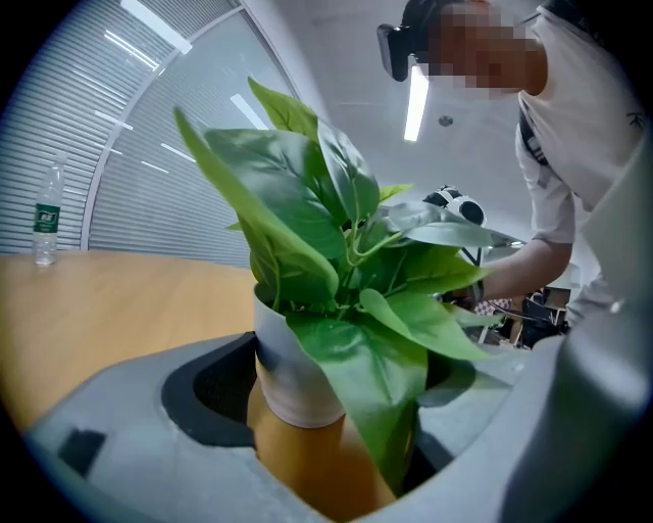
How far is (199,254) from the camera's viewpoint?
75.3 centimetres

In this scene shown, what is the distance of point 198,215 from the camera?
2.294 feet

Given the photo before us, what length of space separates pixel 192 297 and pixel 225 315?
0.095 m

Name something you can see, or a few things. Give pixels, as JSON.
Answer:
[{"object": "white flower pot", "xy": [292, 378]}, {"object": "water bottle", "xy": [46, 220]}]

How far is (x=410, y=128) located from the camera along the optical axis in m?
1.729

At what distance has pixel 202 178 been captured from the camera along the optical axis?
0.655m

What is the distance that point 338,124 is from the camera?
89.15 inches

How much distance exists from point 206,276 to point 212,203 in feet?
2.071

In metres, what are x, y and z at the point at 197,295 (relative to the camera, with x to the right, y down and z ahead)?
(-0.265, 0.076, 0.253)

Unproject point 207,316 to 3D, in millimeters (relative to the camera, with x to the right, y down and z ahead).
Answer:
(-191, 92, 200)

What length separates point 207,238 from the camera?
79.0cm

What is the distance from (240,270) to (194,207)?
0.492 m

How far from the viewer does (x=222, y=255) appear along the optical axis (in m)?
0.926

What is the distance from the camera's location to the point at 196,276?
0.359 m
